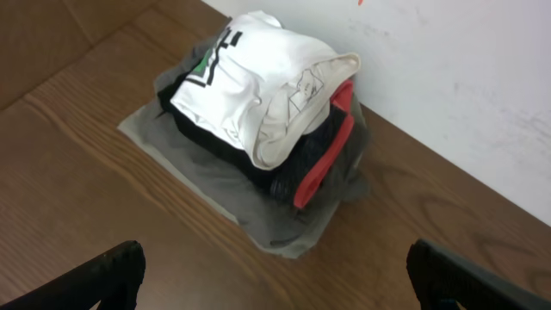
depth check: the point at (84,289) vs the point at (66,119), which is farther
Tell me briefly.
Looks like the point at (66,119).
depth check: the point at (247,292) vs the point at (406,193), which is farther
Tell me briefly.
Looks like the point at (406,193).
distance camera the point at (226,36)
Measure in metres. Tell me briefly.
That's 0.387 m.
